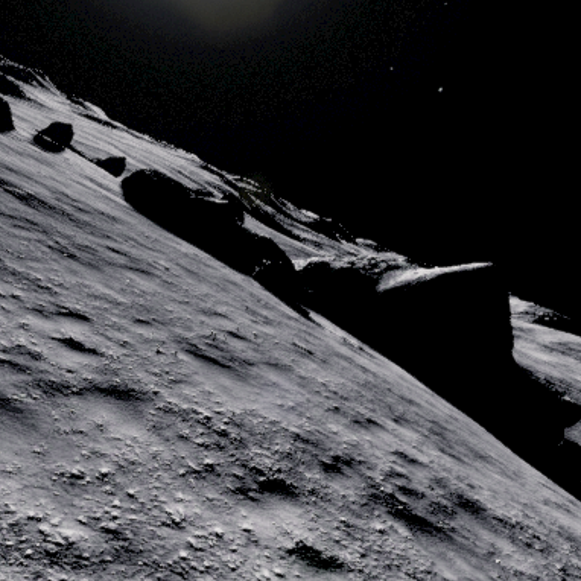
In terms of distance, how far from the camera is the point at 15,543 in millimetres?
3490

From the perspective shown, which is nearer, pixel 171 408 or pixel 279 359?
pixel 171 408

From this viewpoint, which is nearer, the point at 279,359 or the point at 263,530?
the point at 263,530

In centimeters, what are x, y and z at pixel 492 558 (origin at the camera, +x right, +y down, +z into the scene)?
(272, 366, 686)

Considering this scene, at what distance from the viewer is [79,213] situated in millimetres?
13902

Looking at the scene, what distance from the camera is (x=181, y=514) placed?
4.61 metres

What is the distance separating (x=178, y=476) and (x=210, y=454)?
0.72 metres

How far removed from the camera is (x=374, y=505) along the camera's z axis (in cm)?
663

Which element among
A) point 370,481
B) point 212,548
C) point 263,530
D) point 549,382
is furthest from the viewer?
point 549,382

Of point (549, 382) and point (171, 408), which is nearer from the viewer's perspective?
point (171, 408)

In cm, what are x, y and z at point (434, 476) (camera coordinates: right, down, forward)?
(243, 320, 855)

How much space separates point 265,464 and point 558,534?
6520 millimetres

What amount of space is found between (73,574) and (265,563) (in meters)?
1.77

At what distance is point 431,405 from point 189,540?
36.8ft

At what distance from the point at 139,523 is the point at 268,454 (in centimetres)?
246

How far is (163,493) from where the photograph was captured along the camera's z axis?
476cm

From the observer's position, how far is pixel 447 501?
312 inches

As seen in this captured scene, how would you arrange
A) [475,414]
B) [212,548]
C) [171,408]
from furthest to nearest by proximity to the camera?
[475,414] → [171,408] → [212,548]

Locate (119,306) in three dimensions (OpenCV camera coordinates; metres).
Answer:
(-3.17, 0.30, 8.79)

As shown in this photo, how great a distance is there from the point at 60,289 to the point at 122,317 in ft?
3.79

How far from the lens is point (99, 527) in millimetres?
3994

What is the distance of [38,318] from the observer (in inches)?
271

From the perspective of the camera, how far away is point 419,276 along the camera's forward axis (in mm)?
24200
